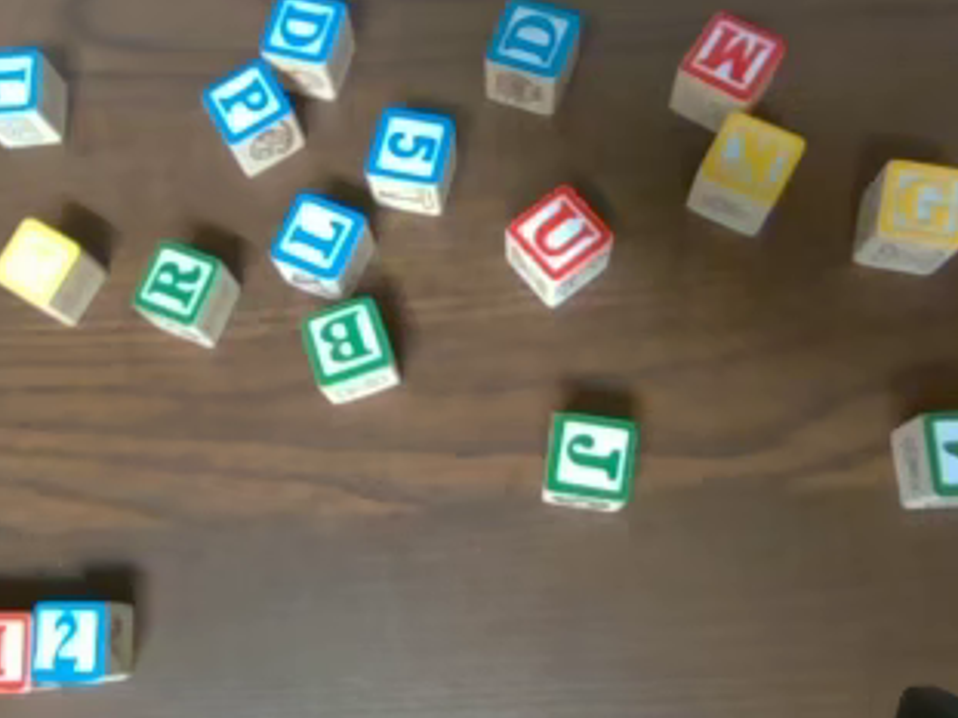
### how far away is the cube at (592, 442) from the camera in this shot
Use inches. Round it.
~14 inches

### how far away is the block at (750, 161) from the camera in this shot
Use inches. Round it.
~15 inches

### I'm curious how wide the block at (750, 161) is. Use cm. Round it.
~3 centimeters

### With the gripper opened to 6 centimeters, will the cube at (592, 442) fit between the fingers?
yes

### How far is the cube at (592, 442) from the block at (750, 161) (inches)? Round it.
~5 inches

